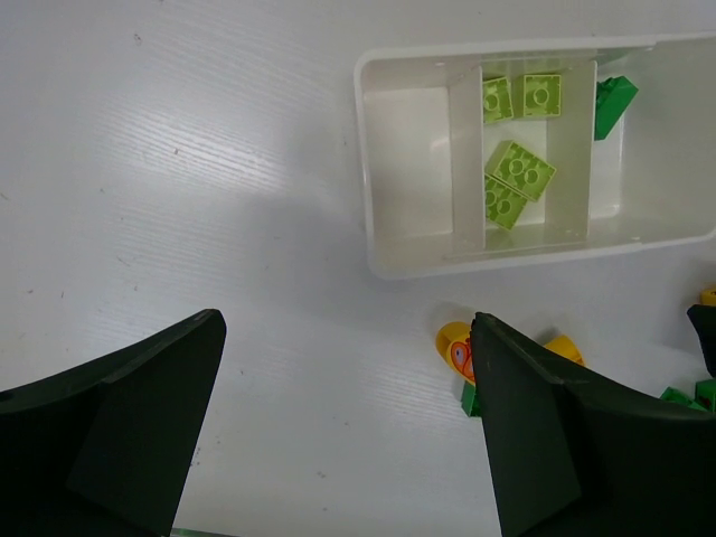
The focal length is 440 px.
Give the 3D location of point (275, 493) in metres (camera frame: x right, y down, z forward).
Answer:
(-0.080, 0.215, 0.424)

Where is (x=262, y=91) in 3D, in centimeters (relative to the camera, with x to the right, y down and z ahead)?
(-7.5, -14.2, 34.1)

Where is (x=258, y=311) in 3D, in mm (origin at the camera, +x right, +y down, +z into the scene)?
(-86, 34, 381)

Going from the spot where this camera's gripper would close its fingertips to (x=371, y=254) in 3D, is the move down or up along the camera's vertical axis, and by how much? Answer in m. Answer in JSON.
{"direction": "up", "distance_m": 0.028}

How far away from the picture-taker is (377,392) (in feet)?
1.359

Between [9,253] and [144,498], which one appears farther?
[9,253]

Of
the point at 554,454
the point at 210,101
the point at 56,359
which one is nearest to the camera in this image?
the point at 554,454

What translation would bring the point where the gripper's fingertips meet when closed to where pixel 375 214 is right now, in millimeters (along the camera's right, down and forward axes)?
(21, -66, 223)

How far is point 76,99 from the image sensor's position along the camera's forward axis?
0.324 metres

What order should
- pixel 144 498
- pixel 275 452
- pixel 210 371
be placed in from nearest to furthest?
pixel 144 498
pixel 210 371
pixel 275 452

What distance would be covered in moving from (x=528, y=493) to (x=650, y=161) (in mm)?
375

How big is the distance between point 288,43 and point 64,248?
240mm

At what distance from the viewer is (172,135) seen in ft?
1.114

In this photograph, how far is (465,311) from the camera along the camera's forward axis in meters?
0.408

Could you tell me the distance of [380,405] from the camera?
418 mm

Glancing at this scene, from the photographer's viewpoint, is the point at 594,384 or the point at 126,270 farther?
the point at 126,270

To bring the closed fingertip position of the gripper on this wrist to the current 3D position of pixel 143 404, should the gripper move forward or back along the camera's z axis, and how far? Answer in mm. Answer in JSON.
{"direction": "back", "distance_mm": 51}

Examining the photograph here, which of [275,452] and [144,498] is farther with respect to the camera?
[275,452]

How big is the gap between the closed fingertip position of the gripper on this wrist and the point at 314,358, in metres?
0.258

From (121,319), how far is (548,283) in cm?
38.3

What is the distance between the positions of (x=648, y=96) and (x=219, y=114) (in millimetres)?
351

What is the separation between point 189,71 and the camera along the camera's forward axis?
0.331 meters

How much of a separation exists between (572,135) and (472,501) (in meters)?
0.371

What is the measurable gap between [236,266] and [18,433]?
12.25 inches

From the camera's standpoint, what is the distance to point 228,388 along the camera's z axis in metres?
0.393

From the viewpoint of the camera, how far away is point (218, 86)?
0.336m

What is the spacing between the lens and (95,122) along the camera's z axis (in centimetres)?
33.0
